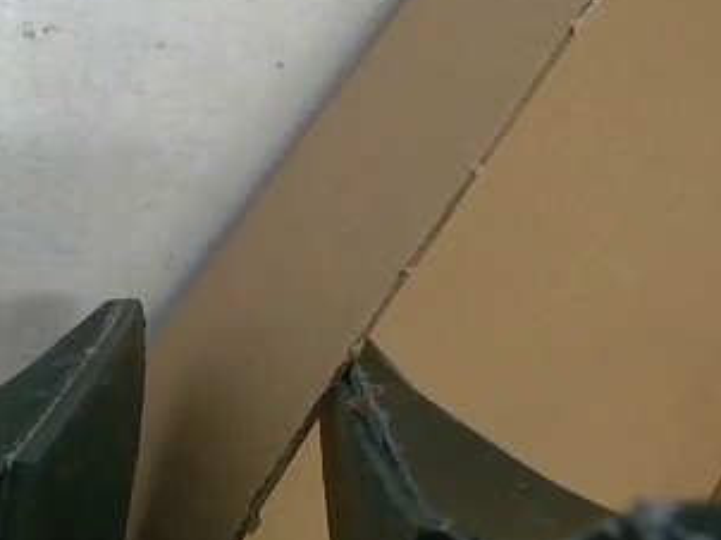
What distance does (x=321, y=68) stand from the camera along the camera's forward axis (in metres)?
0.19

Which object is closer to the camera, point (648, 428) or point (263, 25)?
point (263, 25)

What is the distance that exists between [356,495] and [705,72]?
0.670 feet

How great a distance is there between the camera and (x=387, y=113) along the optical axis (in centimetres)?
16.4

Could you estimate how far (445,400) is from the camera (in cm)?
21.7

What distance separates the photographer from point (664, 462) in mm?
273

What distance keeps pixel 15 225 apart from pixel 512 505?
11.6cm

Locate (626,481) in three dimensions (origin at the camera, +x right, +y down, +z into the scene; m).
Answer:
(0.071, 0.057, 0.264)

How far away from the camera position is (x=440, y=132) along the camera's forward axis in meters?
0.15

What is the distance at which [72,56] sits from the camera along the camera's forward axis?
0.17 m

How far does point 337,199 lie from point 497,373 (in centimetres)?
8.5

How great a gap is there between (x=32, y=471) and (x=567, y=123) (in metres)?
0.17

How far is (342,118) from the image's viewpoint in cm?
17.2

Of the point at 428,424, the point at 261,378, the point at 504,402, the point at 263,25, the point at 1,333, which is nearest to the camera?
the point at 428,424

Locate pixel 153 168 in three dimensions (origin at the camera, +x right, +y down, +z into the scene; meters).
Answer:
(-0.040, -0.019, 0.176)

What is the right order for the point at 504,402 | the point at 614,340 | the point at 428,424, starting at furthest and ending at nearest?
the point at 614,340 > the point at 504,402 > the point at 428,424

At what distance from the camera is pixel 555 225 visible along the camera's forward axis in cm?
23.0

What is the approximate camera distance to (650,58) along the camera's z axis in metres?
0.24

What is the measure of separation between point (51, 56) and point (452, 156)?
2.93 inches

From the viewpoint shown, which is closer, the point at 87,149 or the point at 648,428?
the point at 87,149

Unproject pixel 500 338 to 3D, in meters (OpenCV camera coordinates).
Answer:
(0.032, 0.016, 0.225)

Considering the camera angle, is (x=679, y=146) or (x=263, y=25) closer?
(x=263, y=25)
